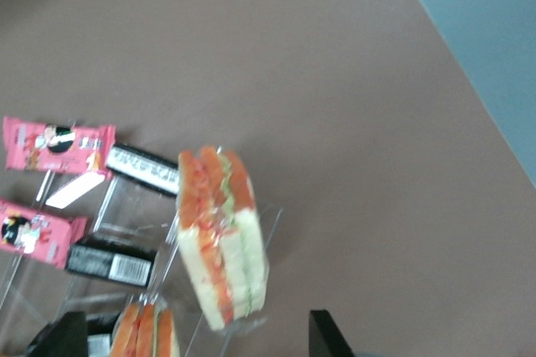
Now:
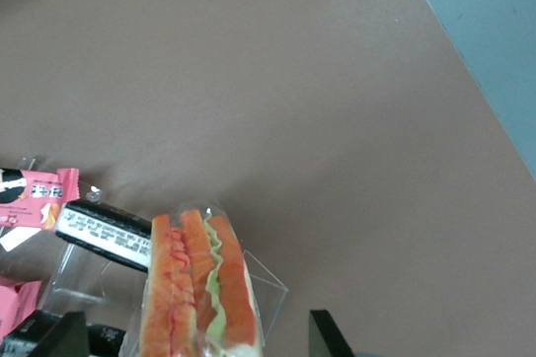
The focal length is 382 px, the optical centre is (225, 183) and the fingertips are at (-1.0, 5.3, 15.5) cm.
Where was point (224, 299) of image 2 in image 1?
[232, 192]
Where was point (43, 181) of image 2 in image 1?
[88, 136]
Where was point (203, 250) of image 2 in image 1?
[218, 169]
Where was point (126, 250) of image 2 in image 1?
[159, 179]
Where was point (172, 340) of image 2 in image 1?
[199, 214]
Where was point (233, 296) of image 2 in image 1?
[239, 190]
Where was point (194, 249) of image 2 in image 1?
[211, 168]
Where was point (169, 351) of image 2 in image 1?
[198, 218]
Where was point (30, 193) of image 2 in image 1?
[77, 146]
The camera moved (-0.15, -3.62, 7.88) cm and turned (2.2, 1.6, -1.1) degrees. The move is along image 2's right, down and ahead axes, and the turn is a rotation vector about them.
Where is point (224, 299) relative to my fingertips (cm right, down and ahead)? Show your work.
Same point in image 1: (232, 192)
Lens distortion: small
Without the rotation = (232, 192) rotated by (-2.2, -1.6, 1.1) degrees = (221, 207)
Shift in y = 207 − 299 = -92 px
Pixels from centre = 207 − 183 = 24 px
Depth = (focal length × move down − pixels from centre × move ahead) ÷ shift = (382 × (-3.62) − 24 × 7.88) ÷ (-92) = (-1382.84 − 189.12) ÷ (-92) = -1571.96 ÷ (-92) = 17.1 cm
Right of the camera = (x − centre x) × depth ÷ focal length = (224 − 225) × 17.1 ÷ 382 = 0.0 cm
Down from the camera = (y − centre y) × depth ÷ focal length = (299 − 183) × 17.1 ÷ 382 = 5.2 cm
From the fingertips = (right, down, depth) − fingertips = (0.0, 5.2, 17.1) − (-1.0, 5.3, 15.5) = (1.0, -0.1, 1.6) cm
Between the fingers? no
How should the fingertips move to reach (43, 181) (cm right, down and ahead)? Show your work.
Same point in image 1: (88, 136)
Lens distortion: small
Without the rotation = (88, 136) rotated by (-2.2, -1.6, 1.1) degrees = (77, 148)
Shift in x = 77 − 43 = 34 px
Pixels from centre = 77 − 225 = -148 px
Depth = (focal length × move right − pixels from centre × move ahead) ÷ shift = (382 × (-0.15) − (-148) × 7.88) ÷ 34 = (-57.3 − (-1166.24)) ÷ 34 = 1108.94 ÷ 34 = 32.6 cm
Right of the camera = (x − centre x) × depth ÷ focal length = (43 − 225) × 32.6 ÷ 382 = -15.5 cm
Down from the camera = (y − centre y) × depth ÷ focal length = (181 − 183) × 32.6 ÷ 382 = -0.2 cm
From the fingertips = (right, down, depth) − fingertips = (-15.5, -0.2, 32.6) − (-1.0, 5.3, 15.5) = (-14.5, -5.5, 17.1) cm
Between the fingers? no
